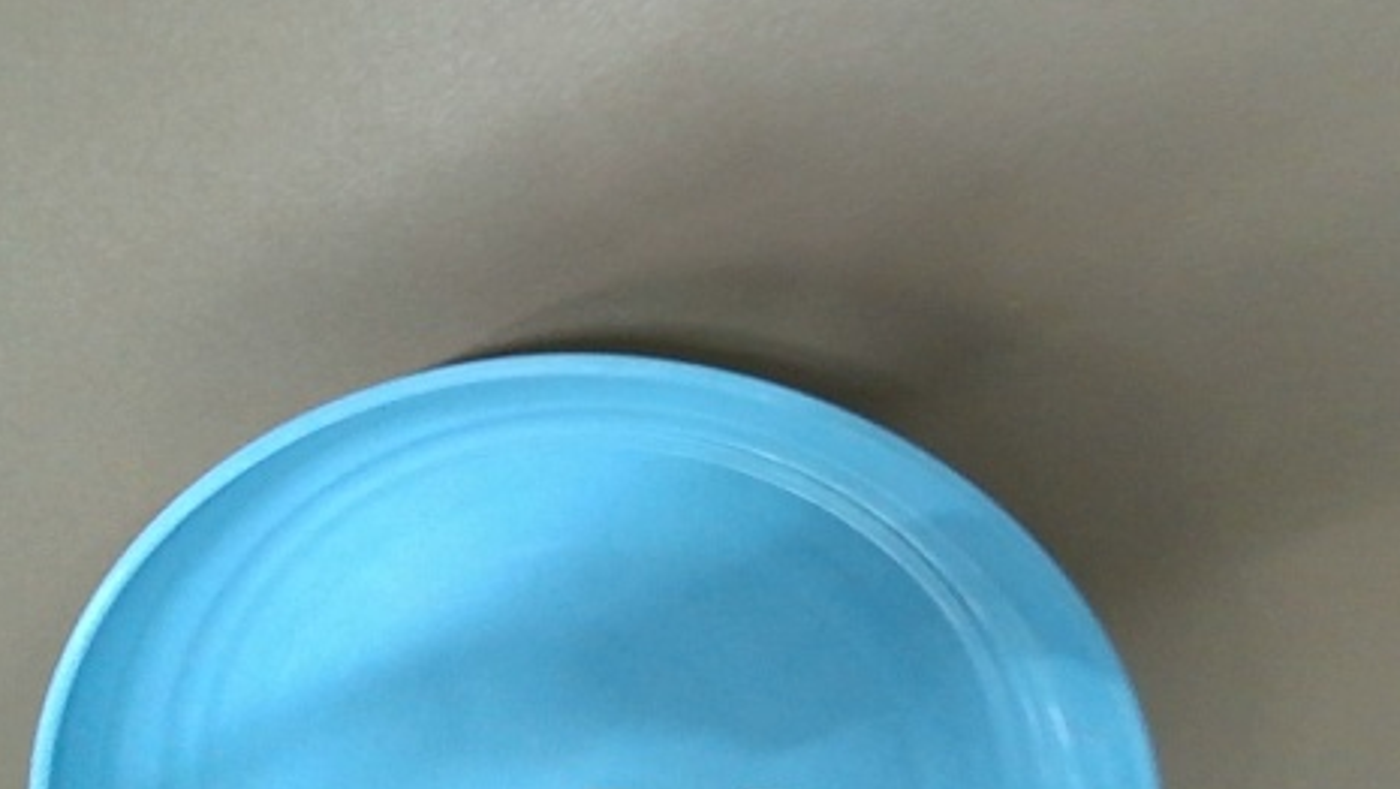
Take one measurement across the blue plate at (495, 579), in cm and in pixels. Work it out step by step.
Actual span ≈ 17.6 cm
Edges: (54, 684), (1125, 674)
Span in the image = √((1125 - 54)² + (684 - 674)²) = 1071 px
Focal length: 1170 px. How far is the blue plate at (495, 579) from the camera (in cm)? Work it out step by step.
Depth = focal length · actual span / span in the image = 1170 · 17.6 / 1071 = 19.2 cm
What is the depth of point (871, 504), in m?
0.20
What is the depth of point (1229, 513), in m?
0.21
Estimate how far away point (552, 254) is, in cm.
19.7
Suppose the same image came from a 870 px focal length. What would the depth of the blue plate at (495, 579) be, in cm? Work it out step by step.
Depth = focal length · actual span / span in the image = 870 · 17.6 / 1071 = 14.3 cm
